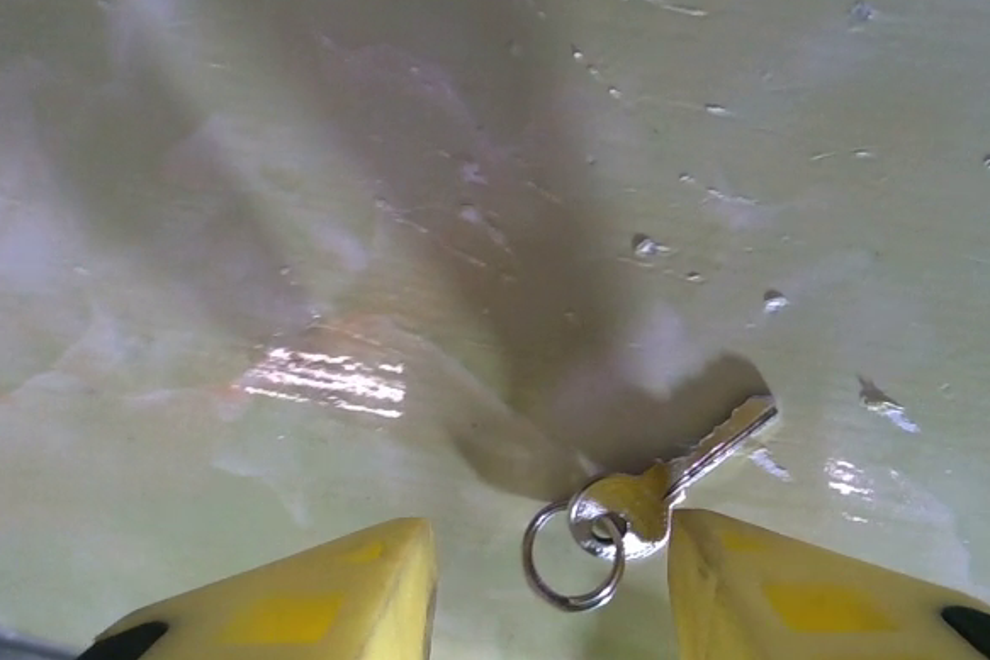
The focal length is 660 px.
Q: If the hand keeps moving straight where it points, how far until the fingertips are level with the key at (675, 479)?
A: 0.6 centimetres
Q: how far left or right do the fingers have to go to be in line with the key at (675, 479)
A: 1.8 centimetres right
